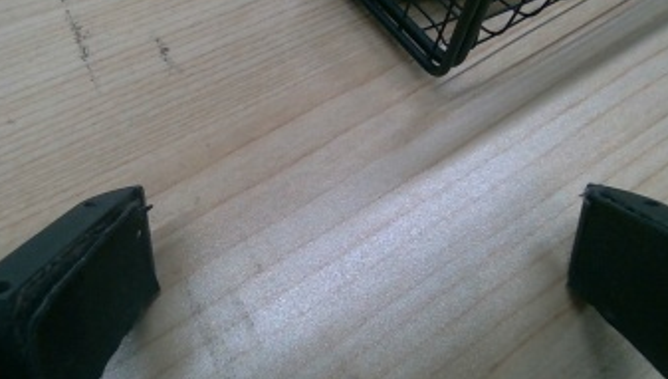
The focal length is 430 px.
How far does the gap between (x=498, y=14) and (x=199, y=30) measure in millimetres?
92

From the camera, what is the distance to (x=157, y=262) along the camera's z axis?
9.8 cm

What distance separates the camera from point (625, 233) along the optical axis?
7.4 cm

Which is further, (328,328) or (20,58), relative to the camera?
(20,58)

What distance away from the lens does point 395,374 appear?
90mm

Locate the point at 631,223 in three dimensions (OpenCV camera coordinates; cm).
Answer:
(4.9, 0.5, 7.2)

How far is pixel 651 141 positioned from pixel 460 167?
0.170 ft

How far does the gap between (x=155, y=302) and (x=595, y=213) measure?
90 millimetres

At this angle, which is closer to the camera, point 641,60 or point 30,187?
point 30,187

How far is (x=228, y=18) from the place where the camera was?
0.130m

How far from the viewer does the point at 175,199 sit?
10.5 centimetres

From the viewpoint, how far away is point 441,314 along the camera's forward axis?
0.313 ft

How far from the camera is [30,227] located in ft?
0.329

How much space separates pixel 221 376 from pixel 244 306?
1.5 centimetres

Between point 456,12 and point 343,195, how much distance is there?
0.068 metres

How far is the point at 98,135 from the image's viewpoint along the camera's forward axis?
112 mm

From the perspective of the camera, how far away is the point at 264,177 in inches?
4.24

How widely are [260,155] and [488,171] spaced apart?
5.8cm

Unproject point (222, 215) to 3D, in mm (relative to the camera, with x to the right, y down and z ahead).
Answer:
(-27, 6, 103)

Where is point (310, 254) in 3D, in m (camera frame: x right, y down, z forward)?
(-0.006, 0.015, 0.100)

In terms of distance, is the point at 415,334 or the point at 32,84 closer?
the point at 415,334
